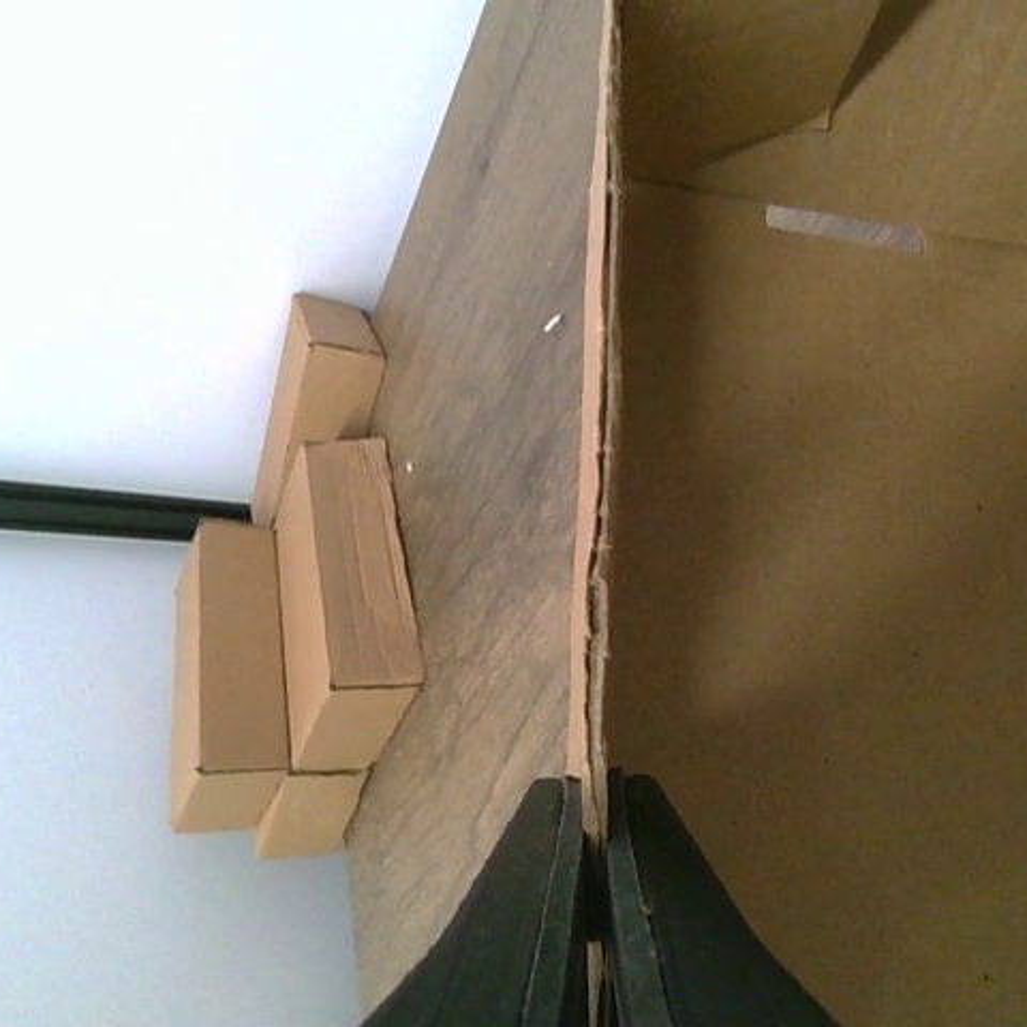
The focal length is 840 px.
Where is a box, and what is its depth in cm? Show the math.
Pixel: (227, 690)
Endpoints: (230, 525), (230, 829)
Size in pixels = 829 - 525 = 304 px
Actual size ≈ 19.9 cm
Distance = focal length · actual size / size in pixels = 840 · 19.9 / 304 = 55.0 cm
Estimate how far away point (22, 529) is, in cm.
66.9
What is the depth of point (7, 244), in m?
0.530
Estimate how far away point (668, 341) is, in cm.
13.5
